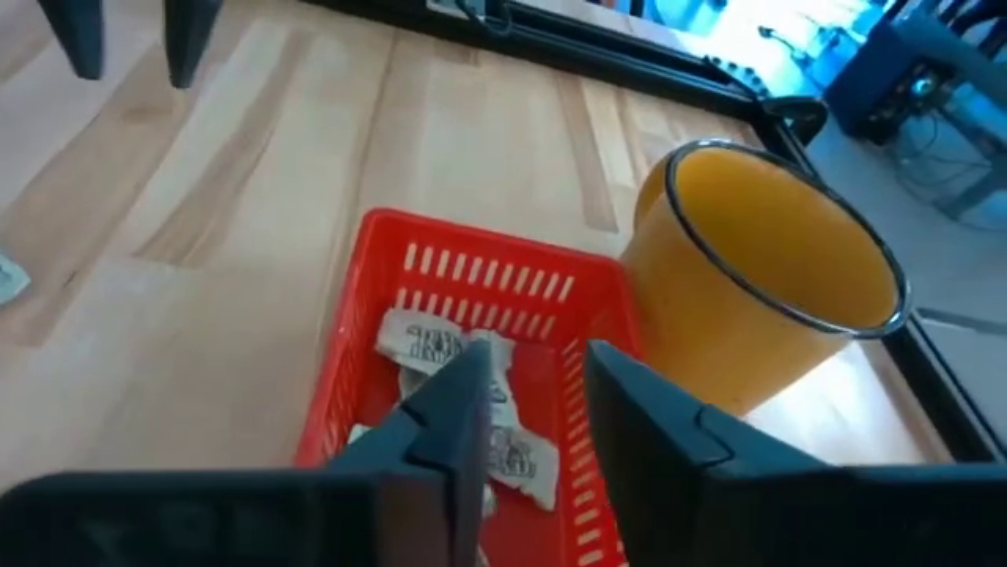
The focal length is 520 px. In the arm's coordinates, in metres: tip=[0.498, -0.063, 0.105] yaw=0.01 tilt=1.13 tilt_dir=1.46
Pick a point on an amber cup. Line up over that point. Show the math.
Amber cup: pixel (721, 285)
Where the gripper would land: (452, 532)
Offset right in the image ≈ 0.079 m
Offset up in the image ≈ 0.065 m
Image right, in the arm's axes = (cos(yaw), sin(yaw)) = (cos(0.01), sin(0.01)) = (1.000, 0.010)
Image up, in the arm's axes = (-sin(yaw), cos(yaw)) = (-0.010, 1.000)
Move = offset right × image right + offset up × image up = 0.079 × (1.000, 0.010) + 0.065 × (-0.010, 1.000) = (0.078, 0.066) m
Goal = tip + move = (0.498, -0.063) + (0.078, 0.066) = (0.576, 0.003) m
Distance to move = √(0.078² + 0.066²) = 0.102 m
Lined up to begin with (within 0.02 m)? 0.102 ≥ 0.02, so no
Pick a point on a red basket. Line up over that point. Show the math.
Red basket: pixel (543, 292)
Where the gripper would land: (452, 532)
Offset right in the image ≈ 0.028 m
Offset up in the image ≈ 0.094 m
Image right, in the arm's axes = (cos(yaw), sin(yaw)) = (cos(0.01), sin(0.01)) = (1.000, 0.010)
Image up, in the arm's axes = (-sin(yaw), cos(yaw)) = (-0.010, 1.000)
Move = offset right × image right + offset up × image up = 0.028 × (1.000, 0.010) + 0.094 × (-0.010, 1.000) = (0.027, 0.094) m
Goal = tip + move = (0.498, -0.063) + (0.027, 0.094) = (0.525, 0.031) m
Distance to move = √(0.027² + 0.094²) = 0.098 m
Lined up to begin with (within 0.02 m)? 0.098 ≥ 0.02, so no
